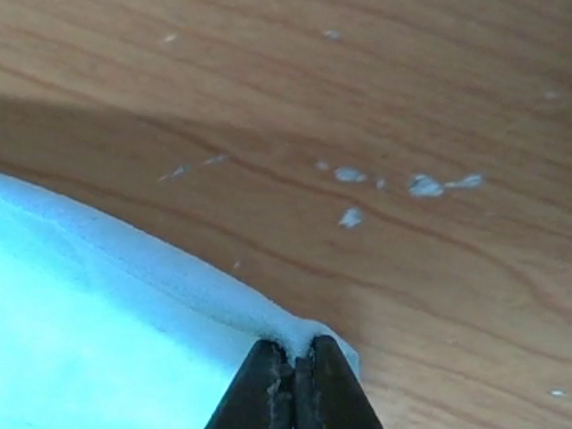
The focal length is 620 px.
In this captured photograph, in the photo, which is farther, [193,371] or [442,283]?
[442,283]

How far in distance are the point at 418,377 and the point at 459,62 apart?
0.07 m

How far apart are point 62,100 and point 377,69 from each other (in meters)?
0.07

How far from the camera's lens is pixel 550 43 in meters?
0.12

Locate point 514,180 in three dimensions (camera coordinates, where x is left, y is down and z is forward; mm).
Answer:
(-48, -7, 130)

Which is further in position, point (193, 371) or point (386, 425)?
point (386, 425)

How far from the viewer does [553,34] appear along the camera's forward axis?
12.5 cm

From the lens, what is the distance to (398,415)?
0.456 ft

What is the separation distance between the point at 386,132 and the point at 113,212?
2.37 inches

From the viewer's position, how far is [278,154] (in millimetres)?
130

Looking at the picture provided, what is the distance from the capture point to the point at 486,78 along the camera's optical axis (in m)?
0.13

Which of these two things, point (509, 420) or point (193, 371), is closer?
point (193, 371)

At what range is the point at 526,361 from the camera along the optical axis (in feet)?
0.45

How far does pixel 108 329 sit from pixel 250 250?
0.03 m

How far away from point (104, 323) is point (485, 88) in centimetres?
8.8

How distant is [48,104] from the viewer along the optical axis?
13.0cm

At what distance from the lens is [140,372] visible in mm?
117

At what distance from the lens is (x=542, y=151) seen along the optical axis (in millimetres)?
129

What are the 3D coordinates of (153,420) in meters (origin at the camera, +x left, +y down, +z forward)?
(0.025, 0.038, 0.121)

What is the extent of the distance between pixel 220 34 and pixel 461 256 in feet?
0.23

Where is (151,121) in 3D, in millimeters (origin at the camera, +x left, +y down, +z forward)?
(28, -20, 130)
